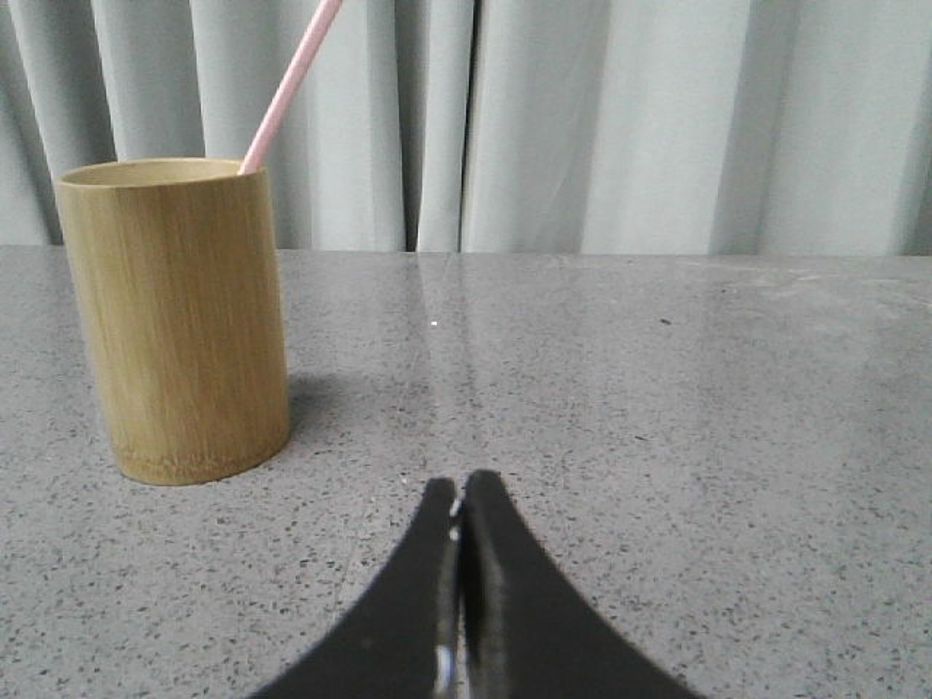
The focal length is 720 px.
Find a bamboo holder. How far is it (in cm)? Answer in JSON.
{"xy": [179, 318], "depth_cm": 28.2}
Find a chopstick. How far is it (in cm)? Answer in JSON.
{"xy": [291, 82], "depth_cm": 30.4}
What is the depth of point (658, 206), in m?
0.678
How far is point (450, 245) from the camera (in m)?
0.689
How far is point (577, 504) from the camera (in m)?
0.293
